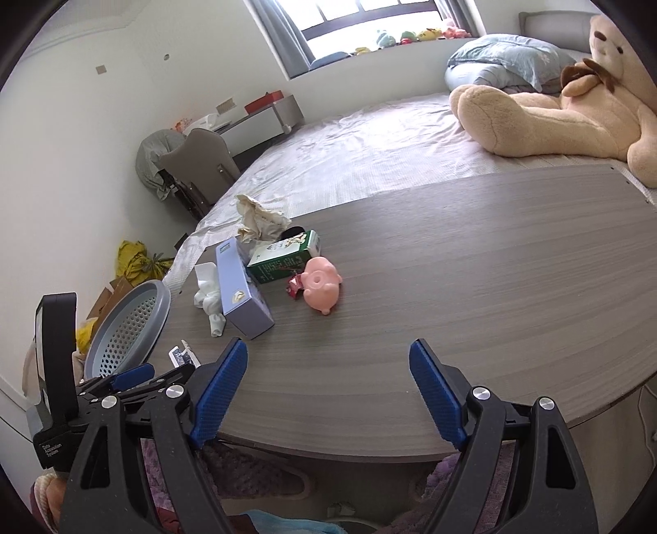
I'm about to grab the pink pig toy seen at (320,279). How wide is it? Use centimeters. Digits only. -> 3.9
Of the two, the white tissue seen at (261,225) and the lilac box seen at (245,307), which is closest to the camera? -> lilac box
